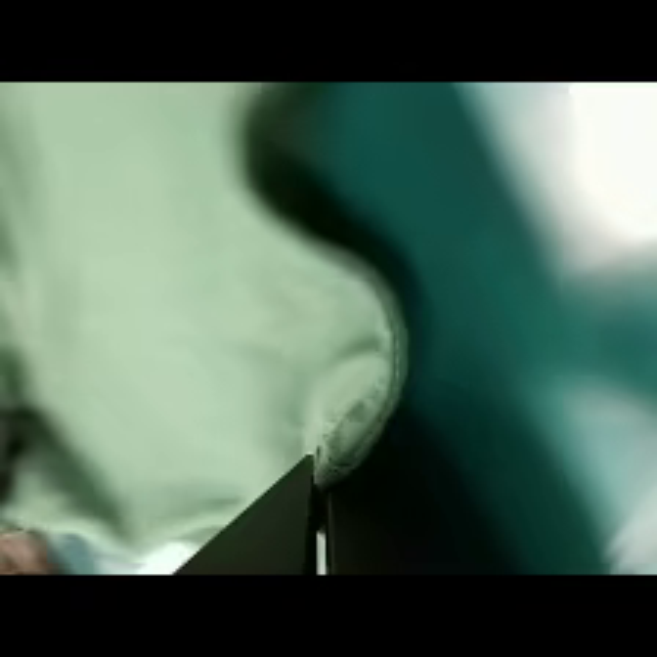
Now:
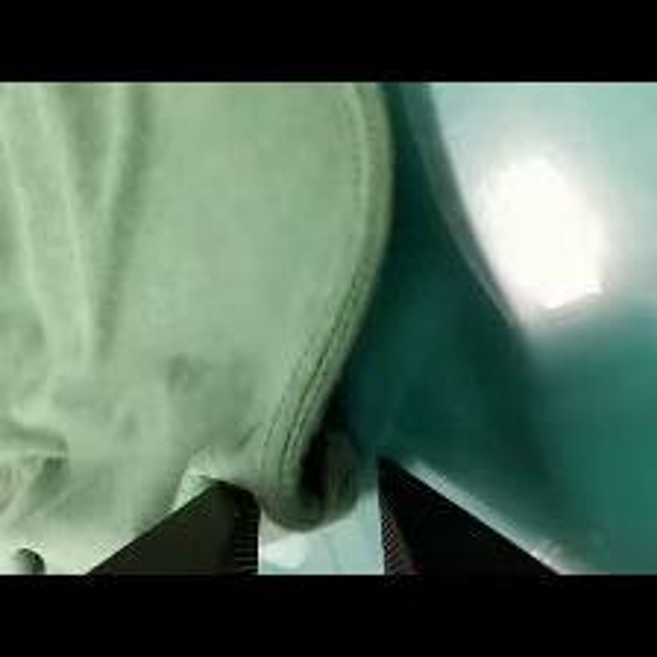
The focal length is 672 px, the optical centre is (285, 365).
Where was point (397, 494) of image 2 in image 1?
on the gripper
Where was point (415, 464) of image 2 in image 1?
moved
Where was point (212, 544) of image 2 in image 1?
on the gripper
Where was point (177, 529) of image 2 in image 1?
on the gripper
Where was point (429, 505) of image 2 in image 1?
on the gripper
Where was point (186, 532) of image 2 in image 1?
on the gripper
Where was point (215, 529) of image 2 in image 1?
on the gripper
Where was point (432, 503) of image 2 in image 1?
on the gripper
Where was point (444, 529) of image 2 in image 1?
on the gripper
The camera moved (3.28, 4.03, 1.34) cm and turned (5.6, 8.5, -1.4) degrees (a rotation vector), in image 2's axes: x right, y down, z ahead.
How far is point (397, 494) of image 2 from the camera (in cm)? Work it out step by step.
Same point in image 1: it moves with the camera, so can't triangulate
Depth ≈ 16.7 cm
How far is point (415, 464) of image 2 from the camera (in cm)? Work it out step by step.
Same point in image 1: it moved, so can't triangulate
Depth ≈ 18.4 cm
